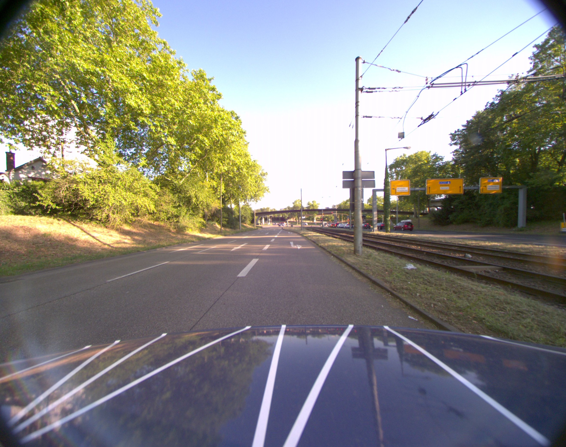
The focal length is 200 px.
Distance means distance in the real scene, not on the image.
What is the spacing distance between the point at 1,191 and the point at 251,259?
64.7 ft

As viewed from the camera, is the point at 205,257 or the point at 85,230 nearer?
the point at 205,257

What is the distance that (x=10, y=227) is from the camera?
35.7 feet

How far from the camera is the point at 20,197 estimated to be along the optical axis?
15218 mm

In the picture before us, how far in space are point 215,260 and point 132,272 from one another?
315 centimetres

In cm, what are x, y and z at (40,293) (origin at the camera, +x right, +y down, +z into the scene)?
(-653, 183, 532)

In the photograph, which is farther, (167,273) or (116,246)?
(116,246)

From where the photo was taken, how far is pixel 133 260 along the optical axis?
33.9 ft

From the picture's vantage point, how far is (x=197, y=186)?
26.1 metres

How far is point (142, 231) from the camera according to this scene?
1865 cm

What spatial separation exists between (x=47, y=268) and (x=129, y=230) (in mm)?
9926

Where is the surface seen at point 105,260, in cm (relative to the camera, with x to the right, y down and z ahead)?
(-911, 174, 1012)

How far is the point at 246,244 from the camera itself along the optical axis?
1648cm

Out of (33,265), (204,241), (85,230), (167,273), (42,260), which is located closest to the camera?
(167,273)

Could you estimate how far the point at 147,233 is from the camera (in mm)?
18790

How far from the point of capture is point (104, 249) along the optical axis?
12.3 meters

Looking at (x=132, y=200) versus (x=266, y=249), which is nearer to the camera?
(x=266, y=249)

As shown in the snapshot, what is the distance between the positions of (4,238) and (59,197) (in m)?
5.79

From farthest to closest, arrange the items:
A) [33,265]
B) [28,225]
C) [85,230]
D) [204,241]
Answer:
1. [204,241]
2. [85,230]
3. [28,225]
4. [33,265]

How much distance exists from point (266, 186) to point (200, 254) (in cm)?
5938

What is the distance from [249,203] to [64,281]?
2827 inches

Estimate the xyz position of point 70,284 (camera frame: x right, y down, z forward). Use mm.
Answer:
(-6660, 1828, 6192)

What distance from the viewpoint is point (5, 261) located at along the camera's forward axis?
324 inches
